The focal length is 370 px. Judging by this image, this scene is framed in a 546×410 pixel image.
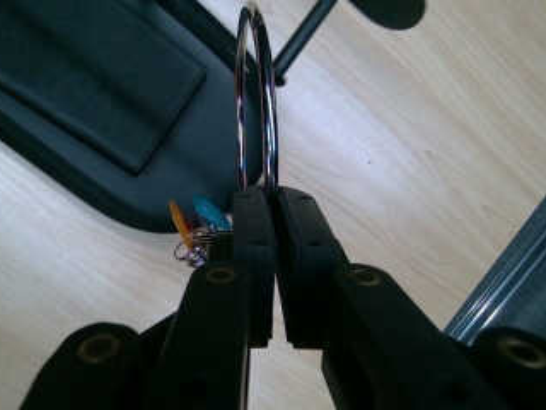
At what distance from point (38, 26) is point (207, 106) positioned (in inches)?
5.20

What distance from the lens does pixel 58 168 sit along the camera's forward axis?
0.26 meters

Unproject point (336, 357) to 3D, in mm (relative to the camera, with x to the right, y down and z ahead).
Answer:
(12, 30, 74)

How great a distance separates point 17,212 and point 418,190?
0.33m

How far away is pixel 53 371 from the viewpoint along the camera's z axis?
49mm

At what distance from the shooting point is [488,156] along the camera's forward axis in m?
0.35

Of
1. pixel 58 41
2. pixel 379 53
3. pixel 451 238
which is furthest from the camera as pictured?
pixel 451 238

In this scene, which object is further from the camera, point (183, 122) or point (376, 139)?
point (376, 139)

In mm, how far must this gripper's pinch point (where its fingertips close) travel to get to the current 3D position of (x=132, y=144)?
198

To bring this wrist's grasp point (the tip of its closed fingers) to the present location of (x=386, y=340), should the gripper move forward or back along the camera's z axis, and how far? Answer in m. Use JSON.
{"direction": "back", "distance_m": 0.056}

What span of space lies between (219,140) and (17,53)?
156 mm

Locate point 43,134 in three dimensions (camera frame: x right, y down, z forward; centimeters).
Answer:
(-16.8, -5.2, 25.6)

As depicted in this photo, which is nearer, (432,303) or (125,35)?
(125,35)

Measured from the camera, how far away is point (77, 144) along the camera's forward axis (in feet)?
0.86

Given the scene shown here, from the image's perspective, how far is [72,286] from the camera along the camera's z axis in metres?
0.28

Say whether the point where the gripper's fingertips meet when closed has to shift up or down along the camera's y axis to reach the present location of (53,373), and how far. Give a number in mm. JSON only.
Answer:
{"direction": "down", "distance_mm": 17}

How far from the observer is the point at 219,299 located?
65 millimetres

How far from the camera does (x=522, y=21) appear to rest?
33.7 cm

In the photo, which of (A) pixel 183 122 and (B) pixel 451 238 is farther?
(B) pixel 451 238

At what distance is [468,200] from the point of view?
1.135 ft

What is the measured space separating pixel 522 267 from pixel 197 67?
1.26 metres

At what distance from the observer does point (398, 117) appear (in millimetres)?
321

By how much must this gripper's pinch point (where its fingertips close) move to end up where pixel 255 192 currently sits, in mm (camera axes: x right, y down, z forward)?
(-4, -10, 2)

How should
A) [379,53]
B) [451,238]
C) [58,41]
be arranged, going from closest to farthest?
[58,41] < [379,53] < [451,238]

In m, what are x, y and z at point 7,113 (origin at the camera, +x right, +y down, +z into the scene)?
(-0.190, -0.066, 0.248)

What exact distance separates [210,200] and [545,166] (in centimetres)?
30.7

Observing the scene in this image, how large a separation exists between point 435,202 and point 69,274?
31.2cm
